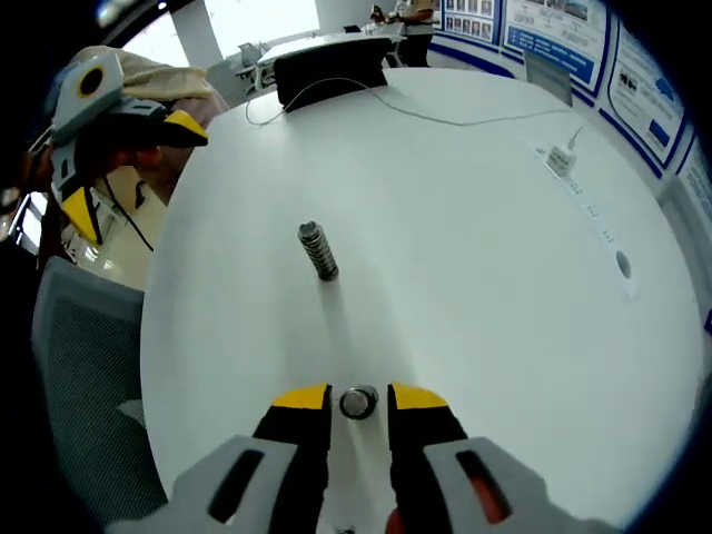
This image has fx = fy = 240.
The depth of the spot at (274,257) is 0.197 metres.
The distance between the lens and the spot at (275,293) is 0.181 metres.
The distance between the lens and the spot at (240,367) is 0.154 metres.
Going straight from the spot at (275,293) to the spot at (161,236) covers 0.227 metres.
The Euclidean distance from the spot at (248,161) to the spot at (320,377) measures 0.299 metres.
